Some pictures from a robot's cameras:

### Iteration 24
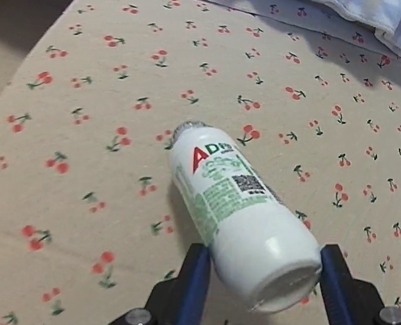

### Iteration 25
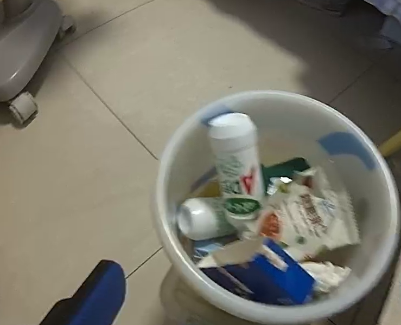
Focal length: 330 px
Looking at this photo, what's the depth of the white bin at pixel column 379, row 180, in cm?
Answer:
Roughly 23.9 centimeters.
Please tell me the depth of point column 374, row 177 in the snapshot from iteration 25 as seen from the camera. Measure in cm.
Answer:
The depth is 24.5 centimeters.
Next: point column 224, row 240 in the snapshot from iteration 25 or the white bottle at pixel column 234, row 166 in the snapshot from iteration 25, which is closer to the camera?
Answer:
The white bottle at pixel column 234, row 166 in the snapshot from iteration 25 is closest.
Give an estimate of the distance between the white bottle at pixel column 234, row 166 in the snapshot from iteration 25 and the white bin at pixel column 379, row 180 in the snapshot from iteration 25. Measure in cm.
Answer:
Roughly 11.8 centimeters.
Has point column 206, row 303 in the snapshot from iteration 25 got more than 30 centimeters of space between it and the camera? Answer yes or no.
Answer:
yes
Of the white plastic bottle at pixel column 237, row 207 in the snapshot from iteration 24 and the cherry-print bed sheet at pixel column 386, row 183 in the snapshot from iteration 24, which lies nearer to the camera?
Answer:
The white plastic bottle is nearer.
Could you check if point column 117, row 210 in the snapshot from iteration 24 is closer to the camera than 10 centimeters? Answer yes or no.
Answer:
no
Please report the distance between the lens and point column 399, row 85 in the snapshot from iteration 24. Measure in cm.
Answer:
Estimated at 31.0 centimeters.
